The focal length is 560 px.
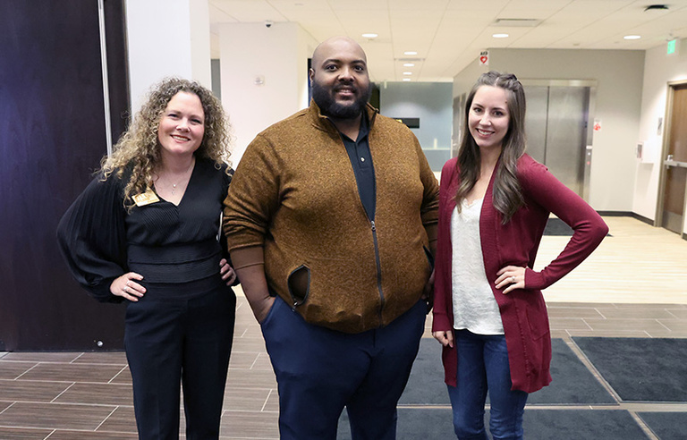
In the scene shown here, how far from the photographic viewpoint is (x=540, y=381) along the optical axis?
5.73ft

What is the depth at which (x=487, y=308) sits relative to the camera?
1762 millimetres

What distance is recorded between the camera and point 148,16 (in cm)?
330

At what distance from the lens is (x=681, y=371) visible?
336 centimetres

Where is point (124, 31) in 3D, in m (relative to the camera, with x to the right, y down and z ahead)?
(-1.30, -1.12, 3.31)

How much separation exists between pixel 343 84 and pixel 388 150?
0.26 meters

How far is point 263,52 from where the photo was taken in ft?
23.3

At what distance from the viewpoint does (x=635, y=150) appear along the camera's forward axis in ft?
31.0

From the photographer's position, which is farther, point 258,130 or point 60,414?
point 258,130

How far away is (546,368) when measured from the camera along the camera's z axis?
177cm

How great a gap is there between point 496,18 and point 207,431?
6019mm

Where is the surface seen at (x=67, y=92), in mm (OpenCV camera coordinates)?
(-1686, -779, 3408)

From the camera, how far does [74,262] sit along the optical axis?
194 centimetres

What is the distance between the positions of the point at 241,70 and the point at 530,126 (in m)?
5.19

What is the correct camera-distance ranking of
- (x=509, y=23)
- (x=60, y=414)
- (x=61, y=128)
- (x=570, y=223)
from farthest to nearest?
(x=509, y=23) → (x=61, y=128) → (x=60, y=414) → (x=570, y=223)

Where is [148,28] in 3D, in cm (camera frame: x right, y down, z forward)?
(-116, -114, 331)

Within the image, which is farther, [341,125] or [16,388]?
[16,388]

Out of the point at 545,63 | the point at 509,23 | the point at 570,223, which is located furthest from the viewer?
the point at 545,63

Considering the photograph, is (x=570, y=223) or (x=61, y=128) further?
(x=61, y=128)

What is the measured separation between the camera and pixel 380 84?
18.4 meters

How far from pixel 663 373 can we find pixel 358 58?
9.42 ft

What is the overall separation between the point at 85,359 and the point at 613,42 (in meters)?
8.28

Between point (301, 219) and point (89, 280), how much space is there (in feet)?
2.75
